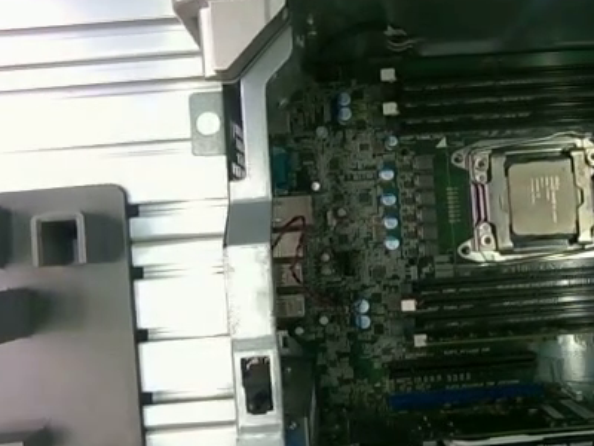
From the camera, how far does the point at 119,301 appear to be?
37.7 cm

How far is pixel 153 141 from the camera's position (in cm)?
38.5

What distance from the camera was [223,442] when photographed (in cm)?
37.5

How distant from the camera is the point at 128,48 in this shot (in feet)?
1.276

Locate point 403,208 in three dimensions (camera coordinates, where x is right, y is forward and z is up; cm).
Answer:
(6.5, 35.4, 0.9)

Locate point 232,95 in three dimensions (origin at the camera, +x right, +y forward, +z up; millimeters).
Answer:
(-24, 226, 48)

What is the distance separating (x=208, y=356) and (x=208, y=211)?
0.091 m

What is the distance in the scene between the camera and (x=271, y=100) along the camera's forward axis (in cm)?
23.3

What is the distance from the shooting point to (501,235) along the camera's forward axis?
0.345 metres

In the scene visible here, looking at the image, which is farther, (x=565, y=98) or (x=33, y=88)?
(x=33, y=88)

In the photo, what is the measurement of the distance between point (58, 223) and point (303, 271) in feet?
0.475

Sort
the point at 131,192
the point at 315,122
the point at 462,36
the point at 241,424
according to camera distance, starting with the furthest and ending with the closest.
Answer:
the point at 131,192 → the point at 315,122 → the point at 462,36 → the point at 241,424

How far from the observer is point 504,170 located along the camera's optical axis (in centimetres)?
34.6

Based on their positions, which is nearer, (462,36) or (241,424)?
(241,424)

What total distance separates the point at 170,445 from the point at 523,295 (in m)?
0.239

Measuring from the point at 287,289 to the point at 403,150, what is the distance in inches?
4.28

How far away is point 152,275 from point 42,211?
0.079 m

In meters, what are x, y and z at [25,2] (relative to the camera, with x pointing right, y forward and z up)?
(-0.175, 0.395, 0.143)

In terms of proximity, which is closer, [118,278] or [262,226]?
[262,226]

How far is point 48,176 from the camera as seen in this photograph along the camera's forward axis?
1.274ft

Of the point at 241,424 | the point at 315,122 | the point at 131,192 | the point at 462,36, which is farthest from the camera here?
the point at 131,192

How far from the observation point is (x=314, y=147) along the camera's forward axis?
36.0cm

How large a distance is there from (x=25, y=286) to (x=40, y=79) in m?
0.132
